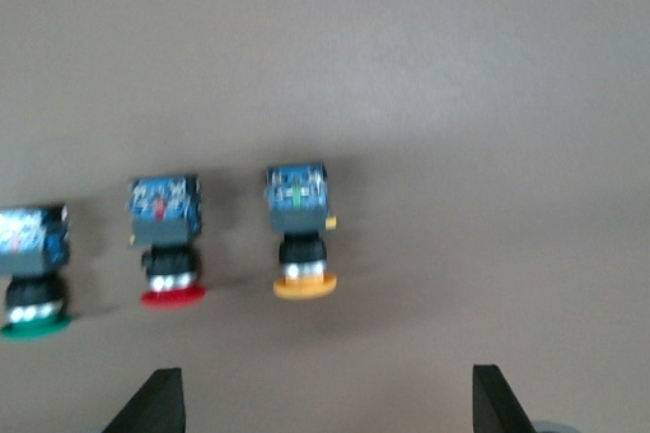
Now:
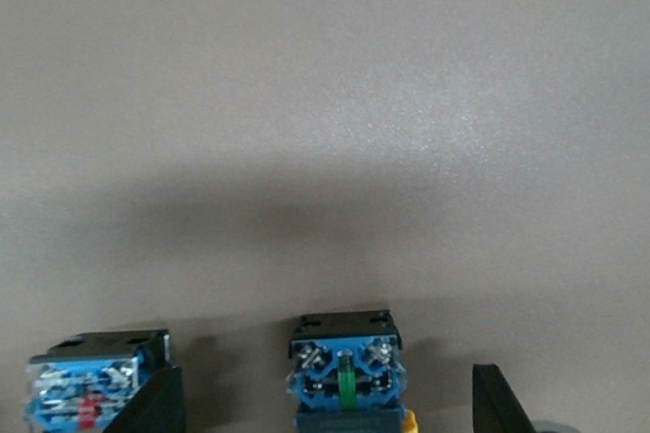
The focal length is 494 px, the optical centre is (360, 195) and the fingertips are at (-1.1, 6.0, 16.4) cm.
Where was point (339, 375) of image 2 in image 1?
[292, 191]
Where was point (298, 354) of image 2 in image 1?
[270, 177]
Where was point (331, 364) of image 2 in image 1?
[287, 183]
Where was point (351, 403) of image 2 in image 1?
[298, 205]
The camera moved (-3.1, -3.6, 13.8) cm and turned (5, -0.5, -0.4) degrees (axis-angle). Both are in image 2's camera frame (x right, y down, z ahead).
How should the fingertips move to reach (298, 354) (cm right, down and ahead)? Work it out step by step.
In image 1: (270, 177)
Lens distortion: small
With the camera's turn undone = (270, 177) rotated by (-5, 0.5, 0.4) degrees = (274, 220)
Disparity in y = 220 - 354 = -134 px
Pixels from centre = 220 - 195 = 25 px
Depth = (focal length * move down - pixels from centre * move ahead) / disparity = (494 * (-3.6) - 25 * 13.8) / (-134) = (-1778.4 - 345) / (-134) = -2123.4 / (-134) = 15.8 cm
Right of the camera = (x - centre x) * depth / focal length = (298 - 360) * 15.8 / 494 = -2.0 cm
Down from the camera = (y - centre y) * depth / focal length = (354 - 195) * 15.8 / 494 = 5.1 cm
Offset = (right, down, depth) - fingertips = (-2.0, 5.1, 15.8) - (-1.1, 6.0, 16.4) = (-0.9, -0.9, -0.6) cm
If I closed now, would that point be between the fingertips? yes
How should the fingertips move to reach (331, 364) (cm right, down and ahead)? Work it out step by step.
In image 1: (287, 183)
Lens distortion: small
With the camera's turn undone = (287, 183) rotated by (-5, 0.5, 0.4) degrees = (291, 226)
Disparity in y = 226 - 364 = -138 px
Pixels from centre = 226 - 195 = 31 px
Depth = (focal length * move down - pixels from centre * move ahead) / disparity = (494 * (-3.6) - 31 * 13.8) / (-138) = (-1778.4 - 427.8) / (-138) = -2206.2 / (-138) = 16.0 cm
Right of the camera = (x - centre x) * depth / focal length = (331 - 360) * 16.0 / 494 = -0.9 cm
Down from the camera = (y - centre y) * depth / focal length = (364 - 195) * 16.0 / 494 = 5.5 cm
Offset = (right, down, depth) - fingertips = (-0.9, 5.5, 16.0) - (-1.1, 6.0, 16.4) = (0.2, -0.5, -0.4) cm
If I closed now, would that point be between the fingertips? yes
